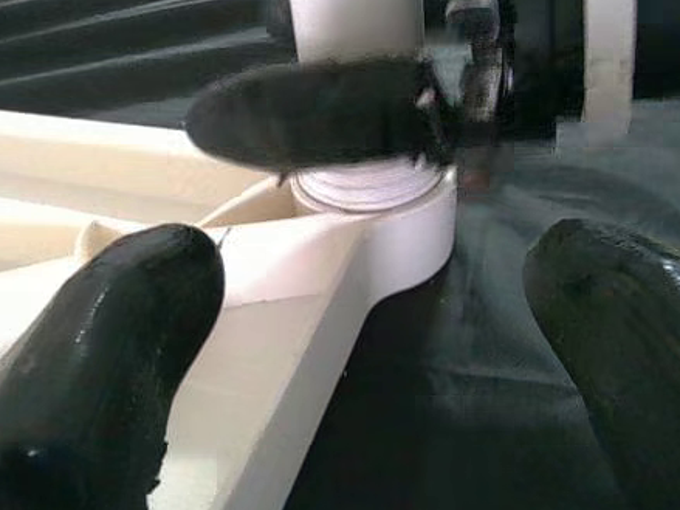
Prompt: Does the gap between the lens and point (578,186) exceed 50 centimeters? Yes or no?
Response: no

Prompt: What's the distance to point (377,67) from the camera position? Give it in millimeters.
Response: 146 millimeters

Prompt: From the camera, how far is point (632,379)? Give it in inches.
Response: 3.0 inches

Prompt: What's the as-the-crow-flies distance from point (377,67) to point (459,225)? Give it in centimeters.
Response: 12.2 centimeters

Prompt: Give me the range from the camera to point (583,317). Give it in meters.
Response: 0.085 meters

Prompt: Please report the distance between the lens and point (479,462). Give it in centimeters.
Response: 17.5 centimeters

